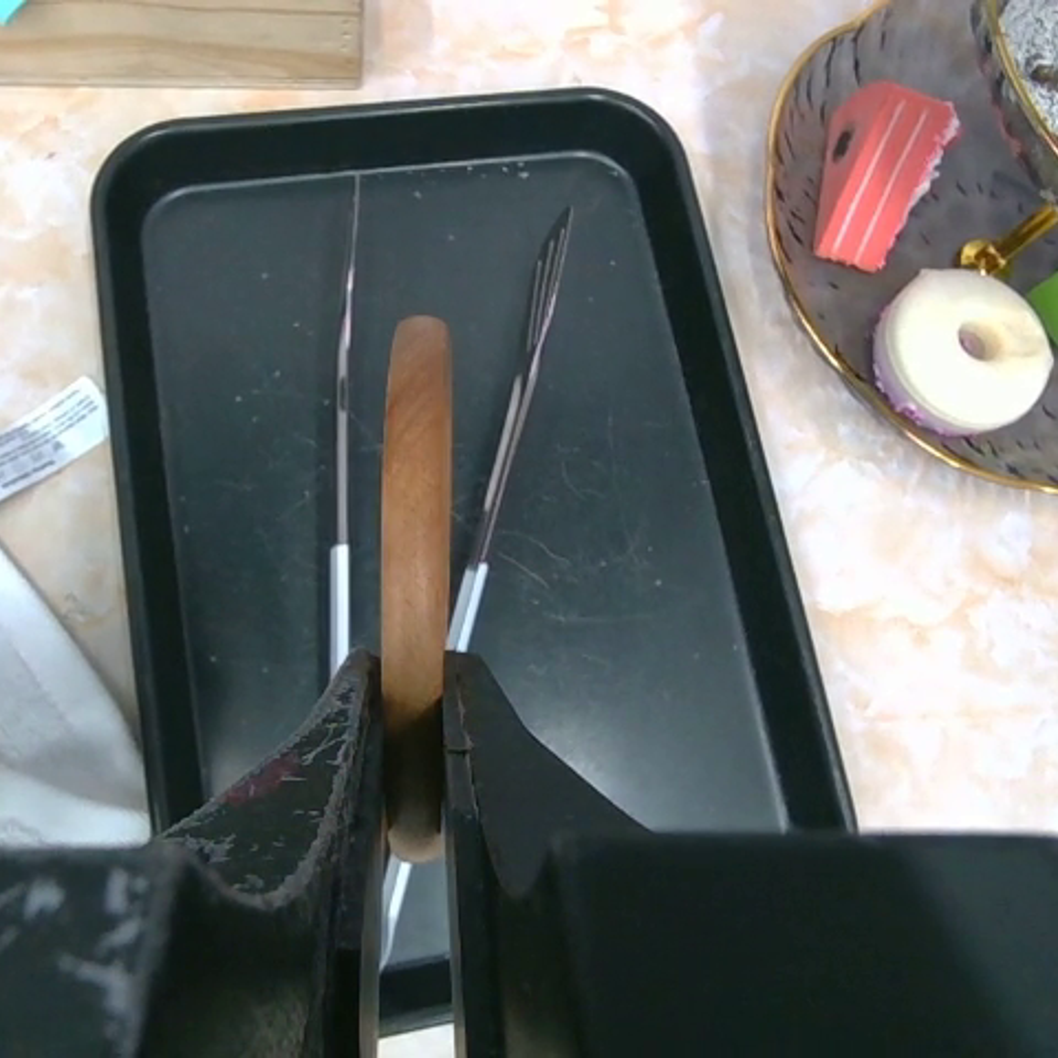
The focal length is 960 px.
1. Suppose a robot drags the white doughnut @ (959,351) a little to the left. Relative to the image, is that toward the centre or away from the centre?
Toward the centre
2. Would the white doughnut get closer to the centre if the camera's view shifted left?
No
